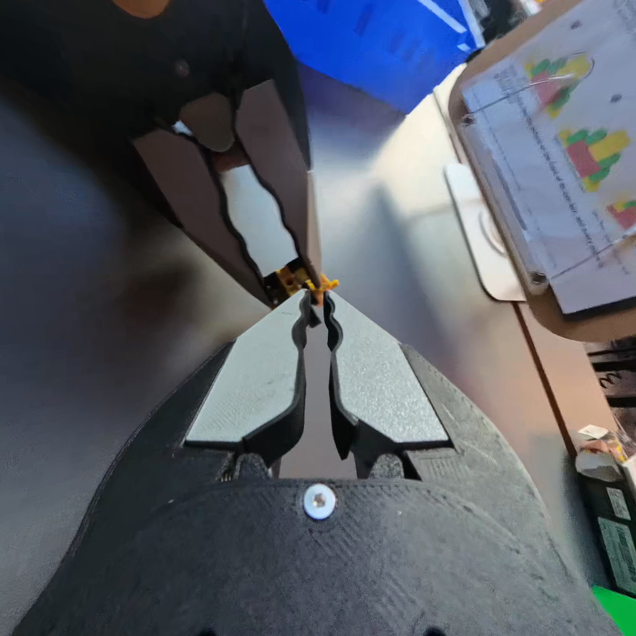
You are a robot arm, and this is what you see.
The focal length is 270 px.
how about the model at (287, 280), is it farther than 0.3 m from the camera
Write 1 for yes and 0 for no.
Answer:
0
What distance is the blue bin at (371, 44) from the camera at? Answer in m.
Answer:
0.301 m, roughly.
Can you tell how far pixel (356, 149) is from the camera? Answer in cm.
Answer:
It's 31.7 cm away.
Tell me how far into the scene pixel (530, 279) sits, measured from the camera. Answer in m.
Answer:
Roughly 0.272 m.
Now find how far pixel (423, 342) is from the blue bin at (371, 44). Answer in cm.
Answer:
33.7 cm
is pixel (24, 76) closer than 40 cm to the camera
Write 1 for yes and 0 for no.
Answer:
1
